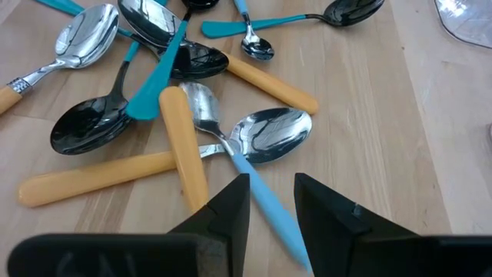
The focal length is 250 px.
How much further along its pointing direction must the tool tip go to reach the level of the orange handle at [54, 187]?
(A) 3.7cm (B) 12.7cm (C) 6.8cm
A
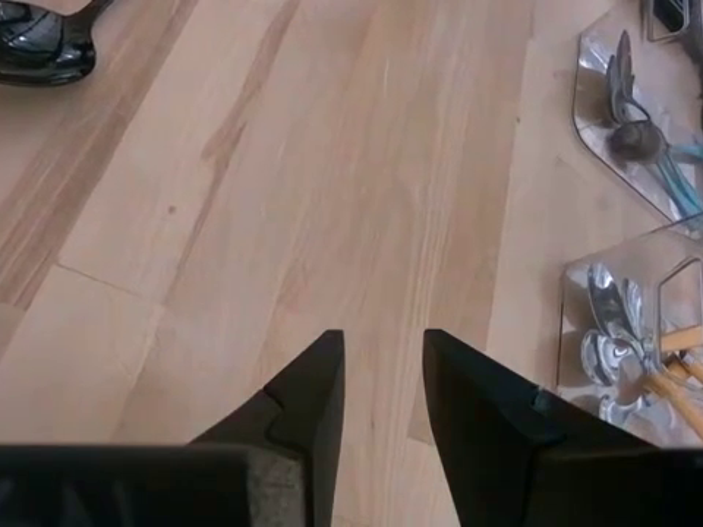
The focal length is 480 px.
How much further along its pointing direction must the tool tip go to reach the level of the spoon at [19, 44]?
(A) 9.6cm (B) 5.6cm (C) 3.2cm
A
